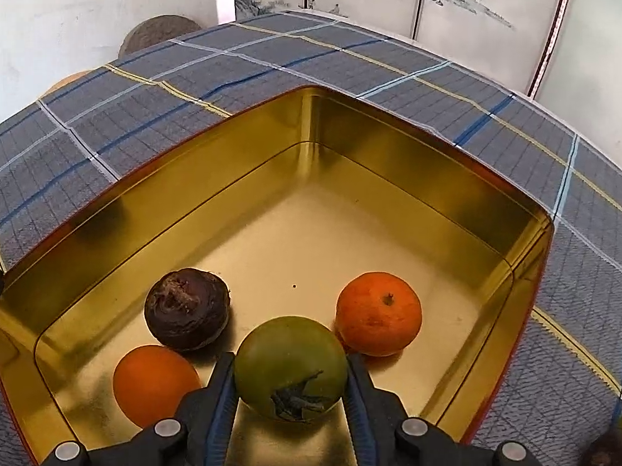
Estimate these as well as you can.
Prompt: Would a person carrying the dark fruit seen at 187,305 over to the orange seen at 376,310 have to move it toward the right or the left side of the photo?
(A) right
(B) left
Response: (A) right

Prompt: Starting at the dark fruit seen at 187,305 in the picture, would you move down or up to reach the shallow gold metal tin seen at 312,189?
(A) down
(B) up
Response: (B) up

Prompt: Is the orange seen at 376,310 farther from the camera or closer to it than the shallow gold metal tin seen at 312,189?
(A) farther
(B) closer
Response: (B) closer

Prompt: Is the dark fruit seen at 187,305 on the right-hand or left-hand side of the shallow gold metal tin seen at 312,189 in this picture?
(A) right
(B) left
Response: (B) left

